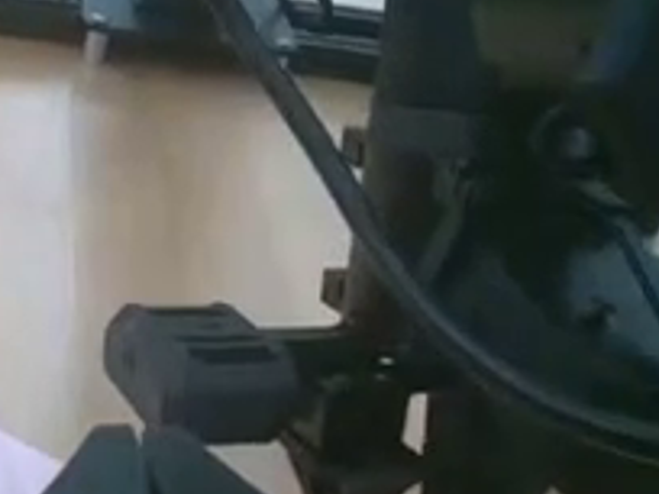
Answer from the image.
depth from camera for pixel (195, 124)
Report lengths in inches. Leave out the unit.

22

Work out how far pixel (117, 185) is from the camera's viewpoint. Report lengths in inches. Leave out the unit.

19

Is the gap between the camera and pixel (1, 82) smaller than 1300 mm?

yes

